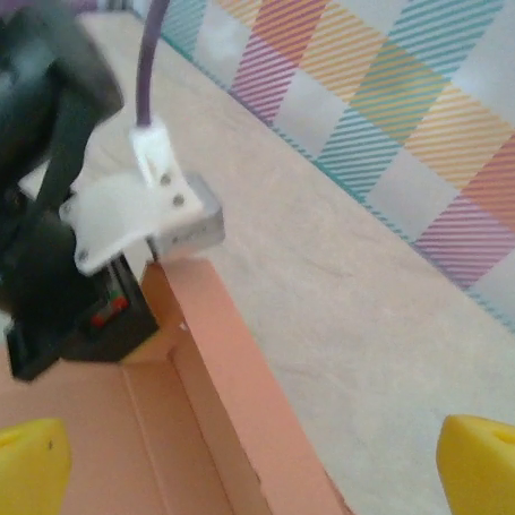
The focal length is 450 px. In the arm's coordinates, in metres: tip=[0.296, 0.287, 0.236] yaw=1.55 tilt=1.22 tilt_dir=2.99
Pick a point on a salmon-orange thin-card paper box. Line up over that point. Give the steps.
Salmon-orange thin-card paper box: pixel (191, 449)
Spot straight below the gripper: below the picture
Gap right in the picture ≈ 0.036 m
Gap up in the picture ≈ 0.079 m
Picture right, in the arm's axes = (cos(yaw), sin(yaw)) = (cos(1.55), sin(1.55)) = (0.021, 1.000)
Picture up, in the arm's axes = (-sin(yaw), cos(yaw)) = (-1.000, 0.021)
Move = gap right · picture right + gap up · picture up = 0.036 · (0.021, 1.000) + 0.079 · (-1.000, 0.021) = (-0.078, 0.038) m
Target = tip + move = (0.296, 0.287) + (-0.078, 0.038) = (0.218, 0.325) m
Distance to move = √((-0.078)² + 0.038²) = 0.087 m
Lined up already (within 0.02 m)? 0.087 ≥ 0.02, so no
